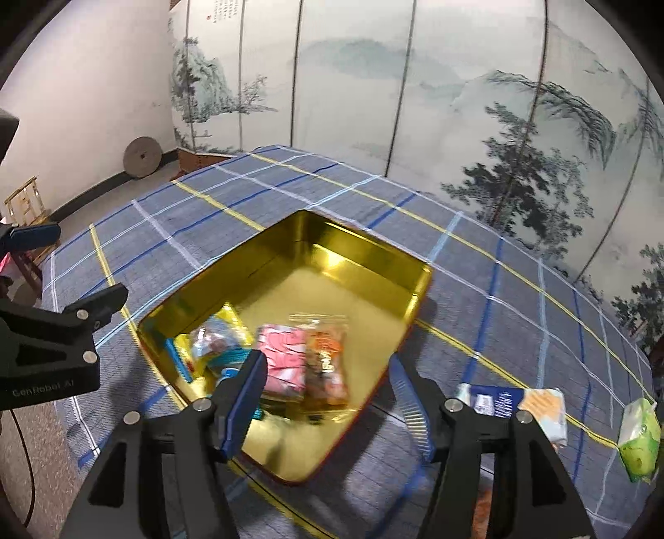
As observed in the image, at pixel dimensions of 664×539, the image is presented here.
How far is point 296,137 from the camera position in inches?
42.70

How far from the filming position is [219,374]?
0.595ft

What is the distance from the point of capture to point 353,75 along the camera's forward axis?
76.4cm

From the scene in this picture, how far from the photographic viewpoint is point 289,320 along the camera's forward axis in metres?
0.249

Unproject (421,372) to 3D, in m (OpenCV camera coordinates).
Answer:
(0.088, 0.079, 0.216)

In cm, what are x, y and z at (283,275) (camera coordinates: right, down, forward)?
(-5.0, -1.3, 29.0)

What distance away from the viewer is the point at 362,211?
1.359ft

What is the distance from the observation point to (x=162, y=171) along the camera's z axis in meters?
2.159

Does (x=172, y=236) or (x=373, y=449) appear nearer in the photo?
(x=373, y=449)

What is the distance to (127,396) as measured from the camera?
0.162 m

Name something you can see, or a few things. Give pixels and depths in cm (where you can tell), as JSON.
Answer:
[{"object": "blue cracker pack", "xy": [519, 403], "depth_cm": 15.9}, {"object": "green packet", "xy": [638, 440]}, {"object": "painted folding screen", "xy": [416, 103], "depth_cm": 73.3}, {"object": "pink patterned packet", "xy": [283, 351], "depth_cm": 15.5}, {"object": "clear orange snack bag", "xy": [329, 357]}, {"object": "gold tin", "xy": [333, 248], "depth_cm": 30.8}]

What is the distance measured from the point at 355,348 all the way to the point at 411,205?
34.0cm

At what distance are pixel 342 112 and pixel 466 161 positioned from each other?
0.555m

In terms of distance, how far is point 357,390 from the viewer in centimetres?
20.2

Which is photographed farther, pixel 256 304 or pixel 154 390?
pixel 256 304

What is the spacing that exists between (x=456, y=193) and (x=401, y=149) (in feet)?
0.926

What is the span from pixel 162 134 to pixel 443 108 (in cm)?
286.2

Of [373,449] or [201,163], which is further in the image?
[201,163]
